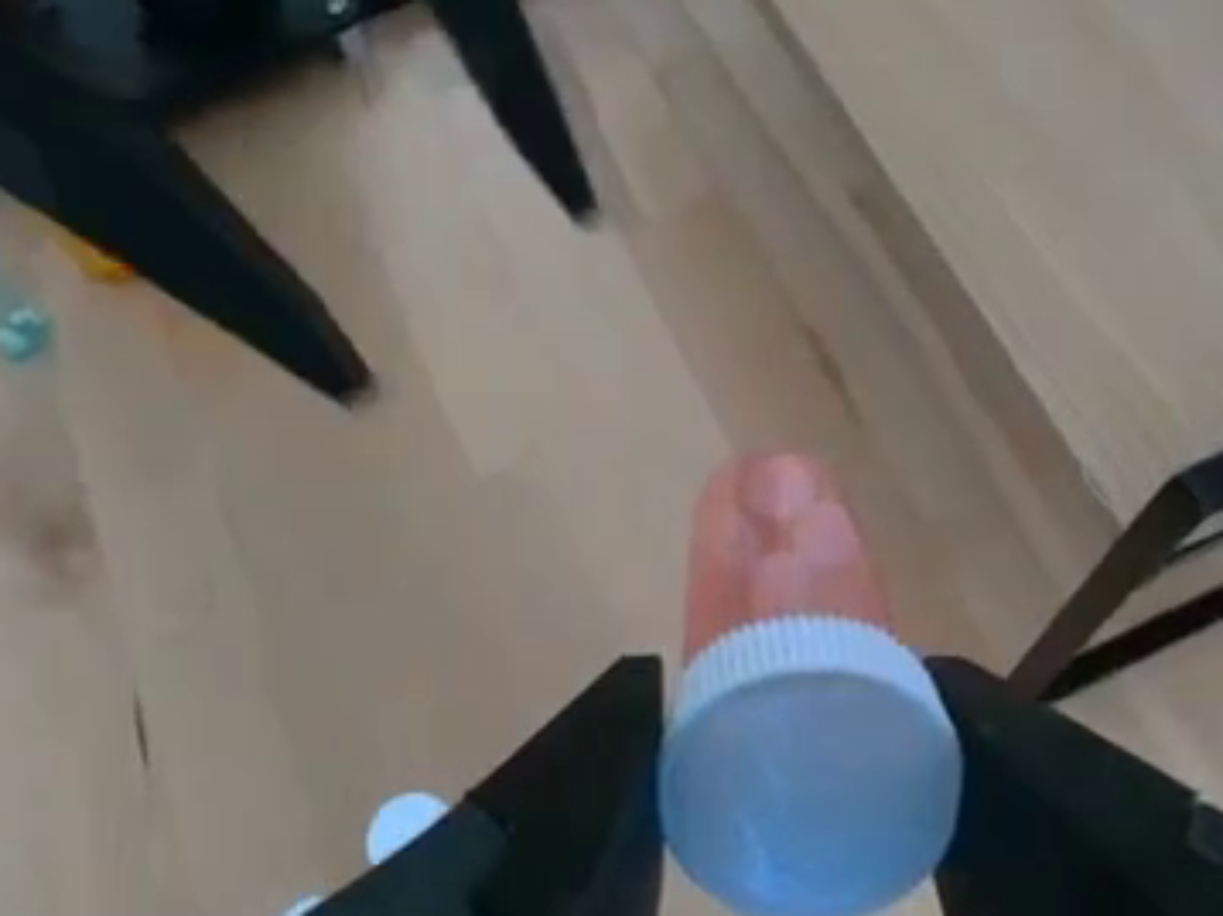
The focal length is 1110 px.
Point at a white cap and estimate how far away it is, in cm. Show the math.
Pixel: (811, 743)
Endpoints: (661, 770), (958, 770)
Size in pixels = 958 - 661 = 297 px
Actual size ≈ 2.5 cm
Distance = focal length * actual size / size in pixels = 1110 * 2.5 / 297 = 9.3 cm
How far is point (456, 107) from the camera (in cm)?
49.6
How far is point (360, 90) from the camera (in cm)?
50.3
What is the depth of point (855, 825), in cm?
8.9
